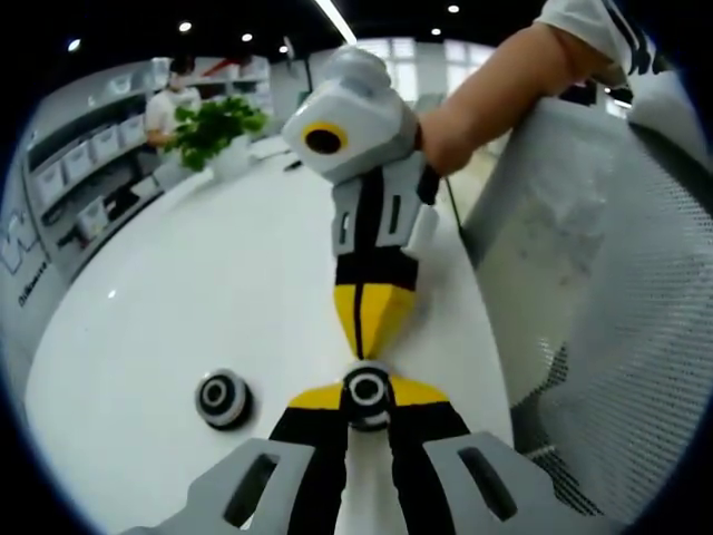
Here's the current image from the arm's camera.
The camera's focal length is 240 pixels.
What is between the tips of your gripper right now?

A small round black and silver part

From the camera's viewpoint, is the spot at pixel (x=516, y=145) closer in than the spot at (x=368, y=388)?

no

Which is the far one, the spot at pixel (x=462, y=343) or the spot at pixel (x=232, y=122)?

spot at pixel (x=232, y=122)

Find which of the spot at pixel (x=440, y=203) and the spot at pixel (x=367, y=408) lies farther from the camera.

spot at pixel (x=440, y=203)

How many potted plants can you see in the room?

There is one potted plant.

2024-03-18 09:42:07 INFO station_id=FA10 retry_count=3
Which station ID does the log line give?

FA10

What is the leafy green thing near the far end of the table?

It is a plant in a white pot.

